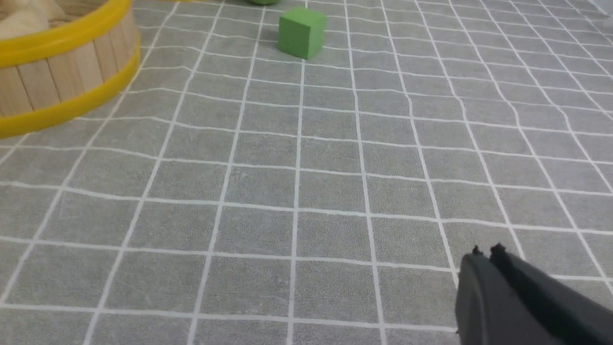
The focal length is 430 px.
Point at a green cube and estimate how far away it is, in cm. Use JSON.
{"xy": [300, 20], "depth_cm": 41.4}
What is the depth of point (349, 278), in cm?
24.7
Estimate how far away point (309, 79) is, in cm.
40.6
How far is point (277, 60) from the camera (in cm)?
42.4
